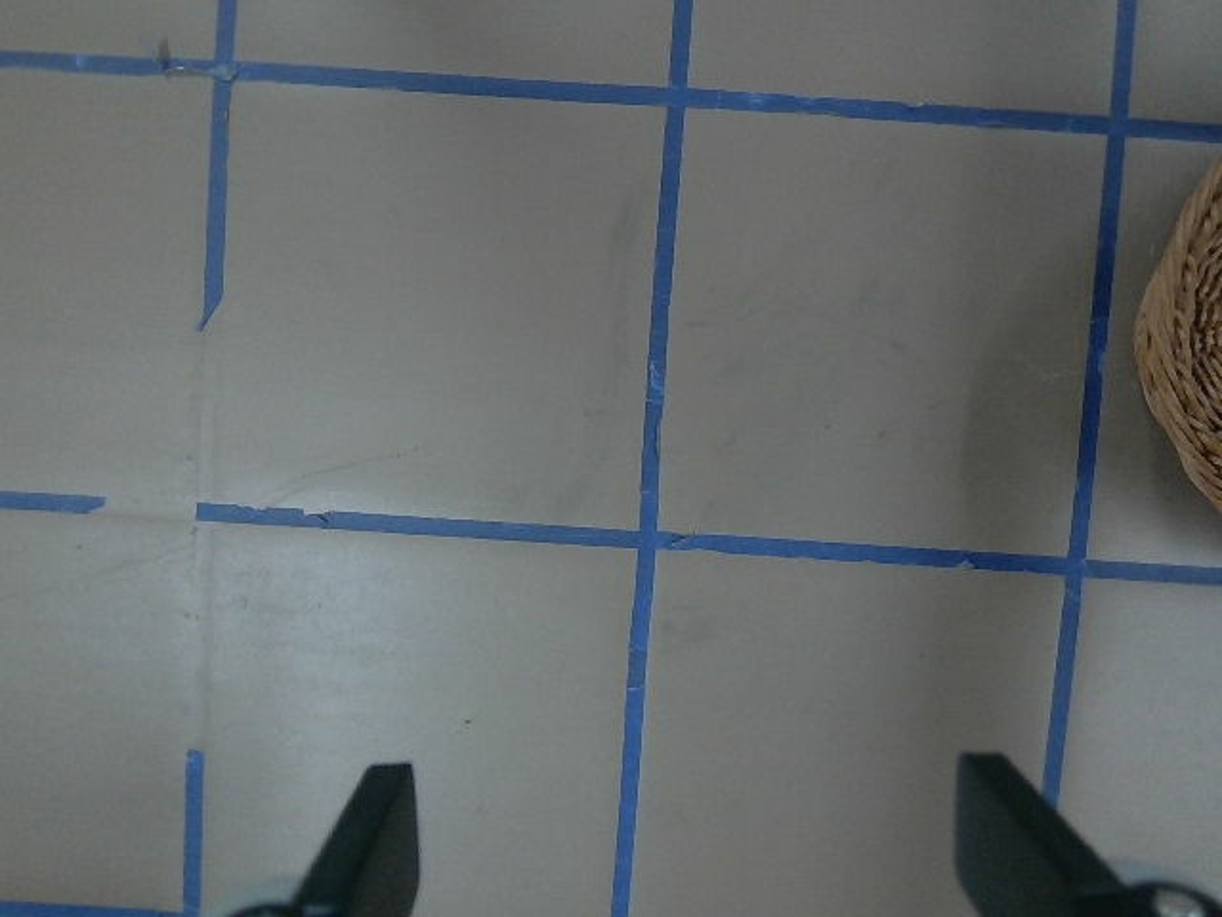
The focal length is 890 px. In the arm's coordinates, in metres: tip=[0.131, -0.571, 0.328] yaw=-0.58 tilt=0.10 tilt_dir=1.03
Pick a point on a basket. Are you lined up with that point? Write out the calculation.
Basket: at (1177, 342)
Spot straight below the gripper: (642, 557)
Error right in the image ≈ 0.246 m
Error up in the image ≈ 0.103 m
Image right, in the arm's axes = (cos(yaw), sin(yaw)) = (cos(-0.58), sin(-0.58)) = (0.836, -0.548)
Image up, in the arm's axes = (-sin(yaw), cos(yaw)) = (0.548, 0.836)
Move = error right × image right + error up × image up = 0.246 × (0.836, -0.548) + 0.103 × (0.548, 0.836) = (0.262, -0.049) m
New position = tip + move = (0.131, -0.571) + (0.262, -0.049) = (0.393, -0.620) m
Distance to move = √(0.262² + (-0.049)²) = 0.267 m
Lined up (within 0.02 m)? 0.267 ≥ 0.02, so no
